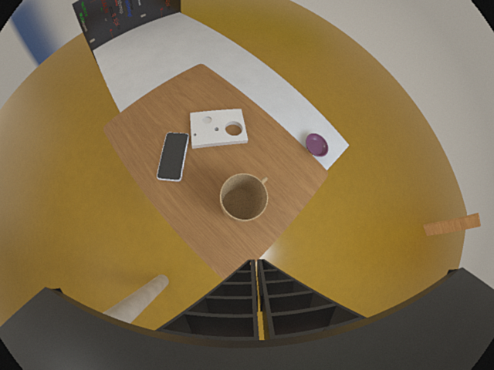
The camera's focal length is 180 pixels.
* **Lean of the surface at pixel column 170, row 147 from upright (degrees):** 90
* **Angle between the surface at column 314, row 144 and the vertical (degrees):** 89
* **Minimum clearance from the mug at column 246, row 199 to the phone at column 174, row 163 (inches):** 5
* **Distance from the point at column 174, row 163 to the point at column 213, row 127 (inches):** 6
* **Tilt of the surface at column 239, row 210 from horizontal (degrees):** 0
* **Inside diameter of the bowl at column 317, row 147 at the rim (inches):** 3
